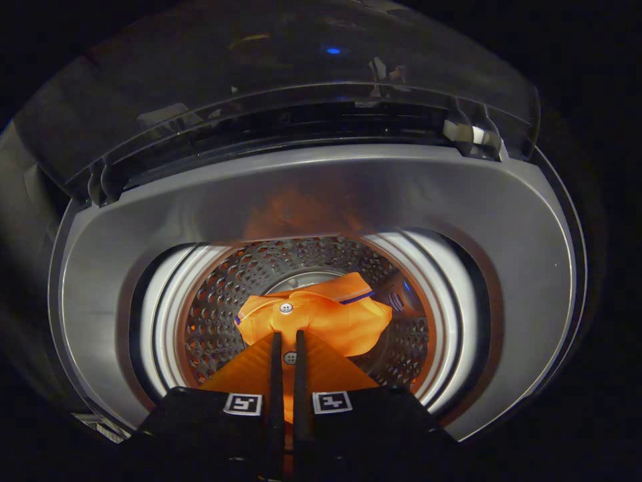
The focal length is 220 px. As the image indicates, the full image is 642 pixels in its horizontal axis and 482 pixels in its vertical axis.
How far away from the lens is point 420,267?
0.141 m

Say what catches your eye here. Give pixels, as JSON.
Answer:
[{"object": "washing machine", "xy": [109, 268]}, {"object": "orange shirt", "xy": [316, 321]}]

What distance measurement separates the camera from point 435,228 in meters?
0.111

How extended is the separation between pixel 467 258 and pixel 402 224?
0.231ft

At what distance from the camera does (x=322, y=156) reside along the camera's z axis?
77 millimetres

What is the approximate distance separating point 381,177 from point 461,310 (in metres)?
0.117

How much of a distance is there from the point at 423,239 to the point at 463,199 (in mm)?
56

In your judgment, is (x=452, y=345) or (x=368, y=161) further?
(x=452, y=345)

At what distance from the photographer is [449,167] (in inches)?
2.99

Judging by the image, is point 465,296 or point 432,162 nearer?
point 432,162

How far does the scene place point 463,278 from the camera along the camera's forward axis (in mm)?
125

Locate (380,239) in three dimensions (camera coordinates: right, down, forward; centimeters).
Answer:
(4.3, -0.1, 15.0)

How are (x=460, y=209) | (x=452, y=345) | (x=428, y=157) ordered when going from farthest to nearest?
(x=452, y=345) > (x=460, y=209) > (x=428, y=157)

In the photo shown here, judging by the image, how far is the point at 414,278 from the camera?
147 mm

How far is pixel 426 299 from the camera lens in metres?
0.142

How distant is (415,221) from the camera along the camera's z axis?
0.108m

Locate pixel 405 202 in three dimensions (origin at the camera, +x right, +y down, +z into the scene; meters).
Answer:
(0.041, -0.021, 0.096)

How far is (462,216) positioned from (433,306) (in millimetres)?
80
